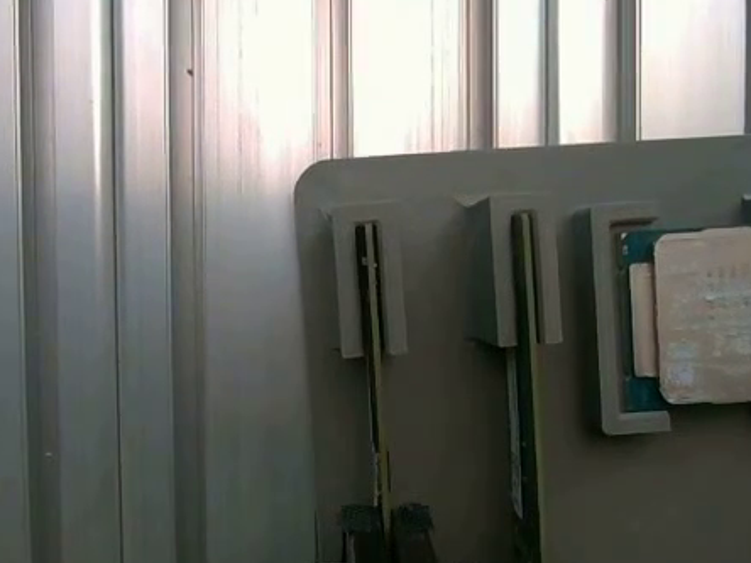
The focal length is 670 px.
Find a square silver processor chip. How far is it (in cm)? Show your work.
Position in the image: (734, 298)
Edge pixels: (734, 228), (739, 400)
Apparent size = √((739 - 734)² + (400 - 228)²) = 172 px
Actual size ≈ 4.3 cm
Distance from the camera = focal length · actual size / apparent size = 670 · 4.3 / 172 = 16.8 cm
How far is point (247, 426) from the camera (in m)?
0.18
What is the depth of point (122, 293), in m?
0.18
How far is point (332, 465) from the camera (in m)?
0.18
